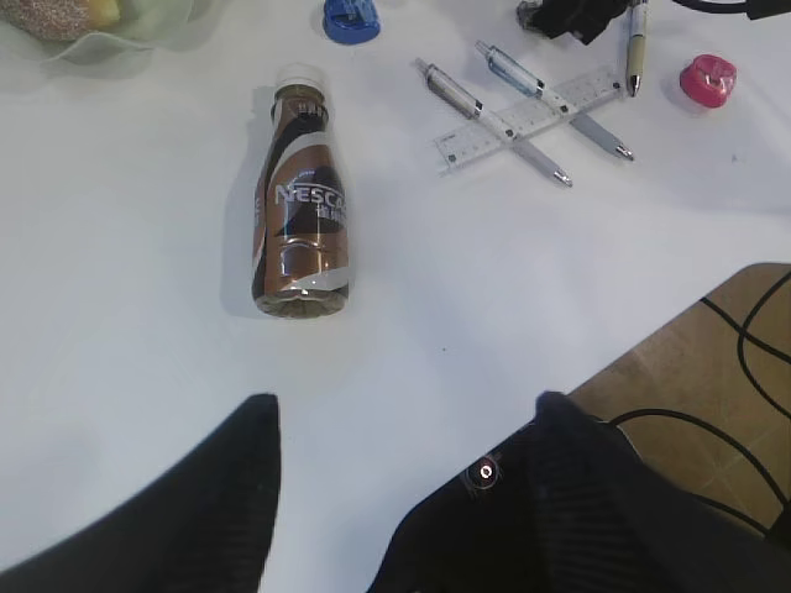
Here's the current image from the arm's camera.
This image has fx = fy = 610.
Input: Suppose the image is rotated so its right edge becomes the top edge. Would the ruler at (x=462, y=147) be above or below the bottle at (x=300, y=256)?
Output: Above.
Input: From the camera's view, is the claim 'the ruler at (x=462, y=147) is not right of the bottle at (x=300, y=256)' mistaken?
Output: Yes.
